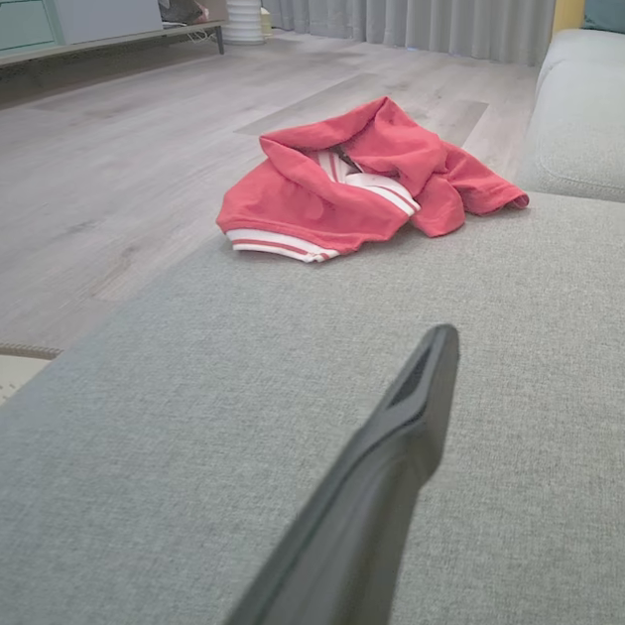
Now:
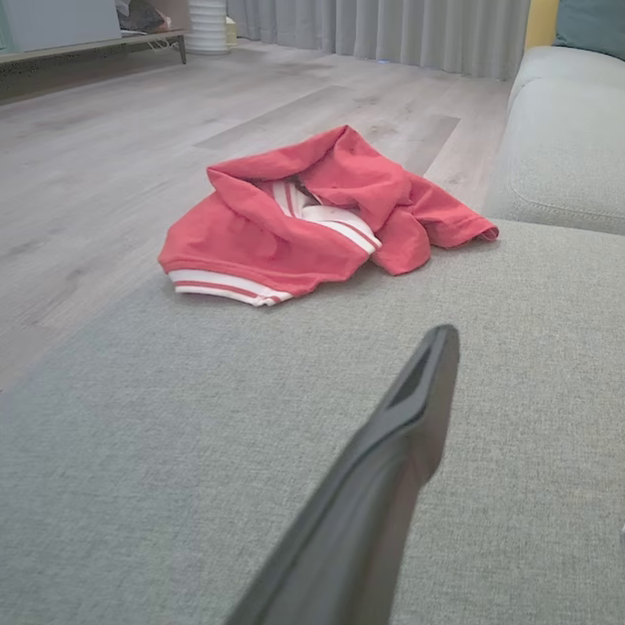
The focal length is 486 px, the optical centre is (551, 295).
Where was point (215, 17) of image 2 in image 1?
[251, 8]
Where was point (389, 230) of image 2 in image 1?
[426, 195]
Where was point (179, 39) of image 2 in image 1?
[216, 30]
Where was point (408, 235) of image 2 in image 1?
[444, 200]
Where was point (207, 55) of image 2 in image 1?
[244, 45]
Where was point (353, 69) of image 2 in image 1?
[384, 57]
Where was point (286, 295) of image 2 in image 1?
[333, 252]
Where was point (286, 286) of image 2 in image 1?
[333, 244]
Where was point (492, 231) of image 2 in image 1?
[523, 199]
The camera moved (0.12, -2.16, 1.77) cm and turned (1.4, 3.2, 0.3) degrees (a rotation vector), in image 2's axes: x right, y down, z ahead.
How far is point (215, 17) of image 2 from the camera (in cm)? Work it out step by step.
Match in image 1: (251, 8)
Lens distortion: too large to triangulate
Depth ≈ 267.6 cm
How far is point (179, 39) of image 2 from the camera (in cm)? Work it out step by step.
Match in image 1: (216, 30)
Lens distortion: too large to triangulate
Depth ≈ 244.7 cm
